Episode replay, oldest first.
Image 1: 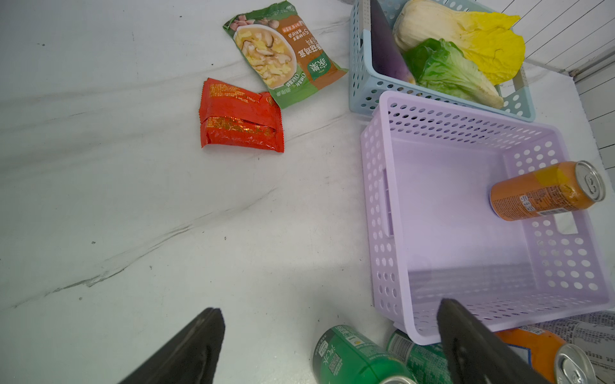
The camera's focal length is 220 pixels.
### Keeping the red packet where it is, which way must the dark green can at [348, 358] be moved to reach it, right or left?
left

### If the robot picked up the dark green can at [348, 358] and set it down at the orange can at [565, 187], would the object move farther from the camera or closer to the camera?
farther

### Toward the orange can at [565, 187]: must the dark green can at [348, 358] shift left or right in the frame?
right

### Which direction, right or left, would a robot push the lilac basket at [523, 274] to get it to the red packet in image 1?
left

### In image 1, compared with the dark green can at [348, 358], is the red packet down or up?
up

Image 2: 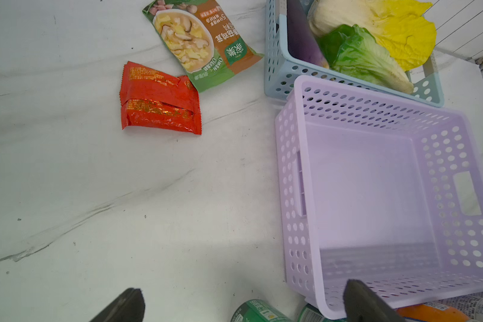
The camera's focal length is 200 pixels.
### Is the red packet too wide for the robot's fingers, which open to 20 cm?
Nope.

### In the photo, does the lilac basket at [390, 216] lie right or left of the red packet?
right

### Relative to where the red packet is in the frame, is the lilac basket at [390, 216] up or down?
down

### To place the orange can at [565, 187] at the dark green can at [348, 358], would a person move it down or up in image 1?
down

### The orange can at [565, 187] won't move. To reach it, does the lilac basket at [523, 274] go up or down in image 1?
up

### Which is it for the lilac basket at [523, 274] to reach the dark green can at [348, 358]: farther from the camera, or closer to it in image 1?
closer

